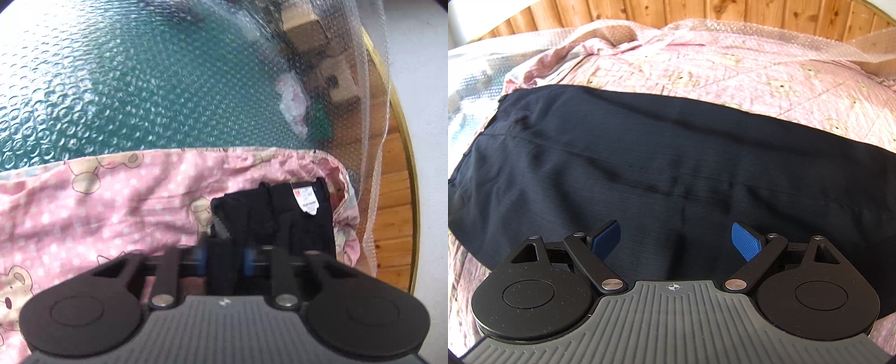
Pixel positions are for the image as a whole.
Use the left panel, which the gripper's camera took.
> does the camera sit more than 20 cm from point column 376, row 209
yes
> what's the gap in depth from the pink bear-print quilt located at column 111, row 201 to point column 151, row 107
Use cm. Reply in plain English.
by 4.0 cm
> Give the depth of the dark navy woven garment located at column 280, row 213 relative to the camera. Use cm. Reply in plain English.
20.3 cm.
